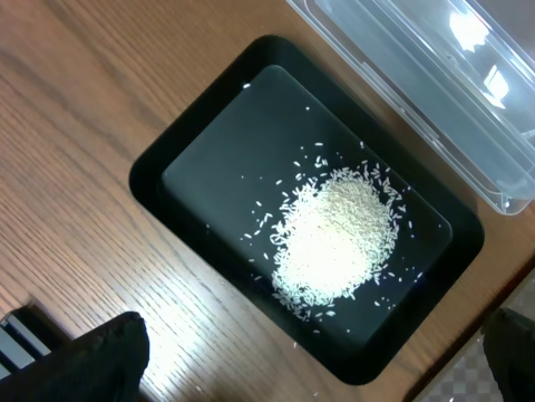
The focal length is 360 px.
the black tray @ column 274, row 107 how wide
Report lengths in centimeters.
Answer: 20.4 cm.
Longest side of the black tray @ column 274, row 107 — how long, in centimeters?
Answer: 29.4 cm.
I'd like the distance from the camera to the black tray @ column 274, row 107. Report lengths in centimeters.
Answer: 34.9 cm.
